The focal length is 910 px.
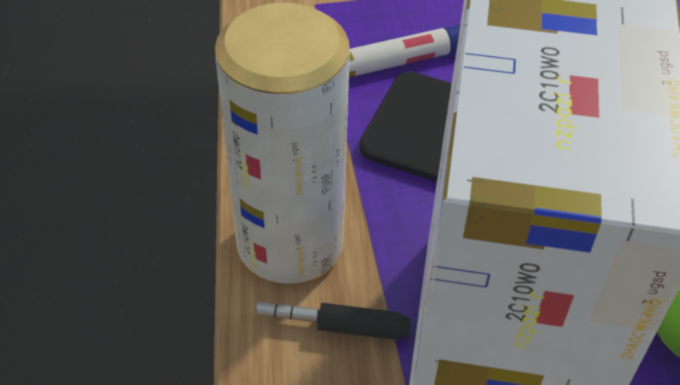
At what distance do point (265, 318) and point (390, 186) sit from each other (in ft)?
0.340

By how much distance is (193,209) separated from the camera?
1700 mm

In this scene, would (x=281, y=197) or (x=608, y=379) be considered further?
(x=281, y=197)

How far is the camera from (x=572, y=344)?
0.240 m

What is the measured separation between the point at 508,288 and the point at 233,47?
0.173 meters

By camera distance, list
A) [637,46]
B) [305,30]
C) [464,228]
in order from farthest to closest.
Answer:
[305,30] → [637,46] → [464,228]

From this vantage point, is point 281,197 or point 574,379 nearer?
point 574,379

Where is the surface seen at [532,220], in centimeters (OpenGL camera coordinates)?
(4.3, -0.6, -20.6)

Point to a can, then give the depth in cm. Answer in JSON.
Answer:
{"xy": [285, 137], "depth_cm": 36.4}

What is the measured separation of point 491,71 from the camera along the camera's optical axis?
0.766 feet

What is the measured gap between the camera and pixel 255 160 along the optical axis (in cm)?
37.8

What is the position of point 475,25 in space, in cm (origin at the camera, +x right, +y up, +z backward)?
(3.6, 4.5, -24.6)

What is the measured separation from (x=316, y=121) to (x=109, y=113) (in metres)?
1.574

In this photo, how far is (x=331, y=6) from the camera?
0.586 m

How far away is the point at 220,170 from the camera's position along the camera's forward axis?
1.620ft

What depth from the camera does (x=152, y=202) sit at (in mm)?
1710

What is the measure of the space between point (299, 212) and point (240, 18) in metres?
0.088

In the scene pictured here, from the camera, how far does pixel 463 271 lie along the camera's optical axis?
0.224 meters
